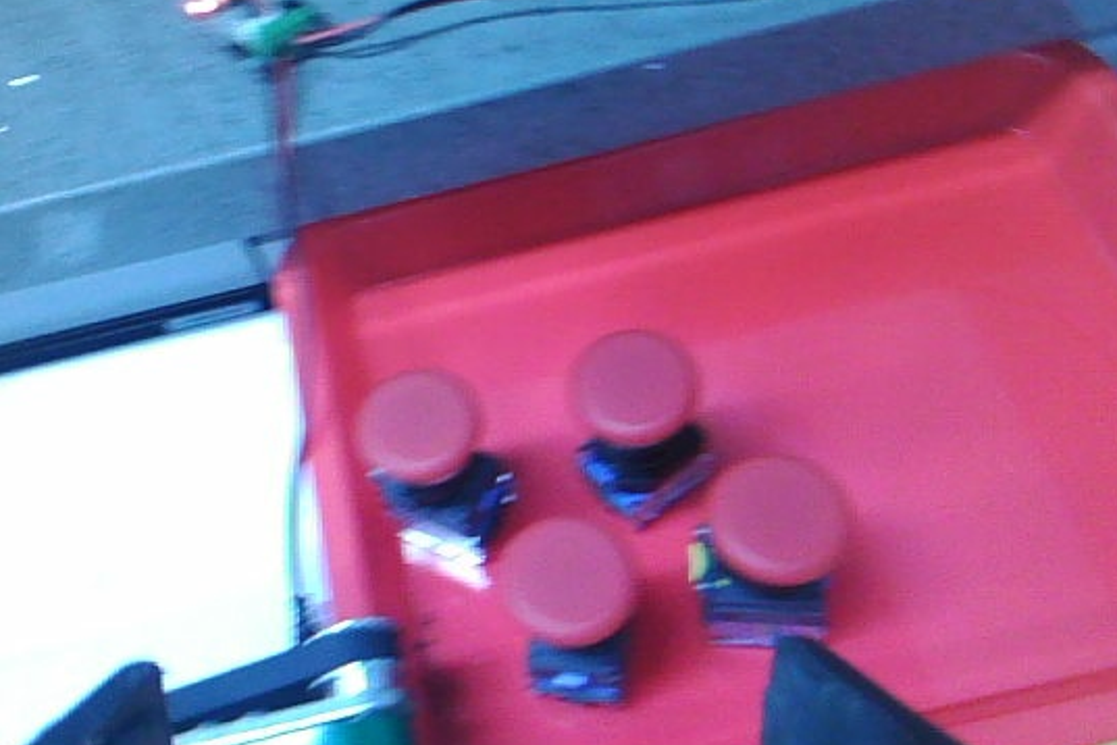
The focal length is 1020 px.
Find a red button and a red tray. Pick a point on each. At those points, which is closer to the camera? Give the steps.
Red button: pixel (568, 581), depth ≈ 27.7 cm
Red tray: pixel (887, 265), depth ≈ 39.6 cm
Depths: 27.7 < 39.6
Closer to the camera: red button
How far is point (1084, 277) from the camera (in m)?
0.381
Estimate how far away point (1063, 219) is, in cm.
39.3
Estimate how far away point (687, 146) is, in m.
0.386
